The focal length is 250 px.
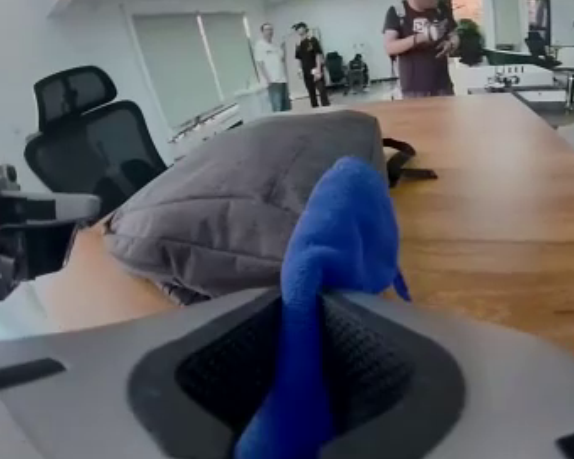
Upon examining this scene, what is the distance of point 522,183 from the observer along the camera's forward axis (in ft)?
1.010

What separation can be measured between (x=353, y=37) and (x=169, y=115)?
4109 millimetres

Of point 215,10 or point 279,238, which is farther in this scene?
point 215,10

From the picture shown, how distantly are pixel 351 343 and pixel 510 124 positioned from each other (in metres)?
0.683

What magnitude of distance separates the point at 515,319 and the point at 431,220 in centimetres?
16.7

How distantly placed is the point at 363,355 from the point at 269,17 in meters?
6.650

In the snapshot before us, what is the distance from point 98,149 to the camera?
83.6 centimetres

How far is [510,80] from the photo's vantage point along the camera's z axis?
3.514 ft

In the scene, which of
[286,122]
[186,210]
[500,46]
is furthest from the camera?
[500,46]

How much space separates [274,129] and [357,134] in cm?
10.3

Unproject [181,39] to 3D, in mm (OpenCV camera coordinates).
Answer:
(-2019, -3360, 3624)

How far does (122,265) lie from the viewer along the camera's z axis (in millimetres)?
331

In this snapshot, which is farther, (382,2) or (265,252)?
(382,2)

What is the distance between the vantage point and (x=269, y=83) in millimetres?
3440

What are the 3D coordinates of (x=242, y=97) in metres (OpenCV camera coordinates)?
(-0.876, -2.457, 4.305)

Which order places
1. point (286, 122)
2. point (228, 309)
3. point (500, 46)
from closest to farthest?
point (228, 309) → point (286, 122) → point (500, 46)

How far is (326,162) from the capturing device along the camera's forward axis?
231 mm

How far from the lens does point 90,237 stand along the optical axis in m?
0.522

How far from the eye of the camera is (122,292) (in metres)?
0.356

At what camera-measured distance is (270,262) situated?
0.185 m

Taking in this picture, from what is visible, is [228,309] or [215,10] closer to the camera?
[228,309]

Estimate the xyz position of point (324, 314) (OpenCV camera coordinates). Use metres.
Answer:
(0.015, 0.035, 0.104)

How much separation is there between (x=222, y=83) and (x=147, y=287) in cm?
556.0
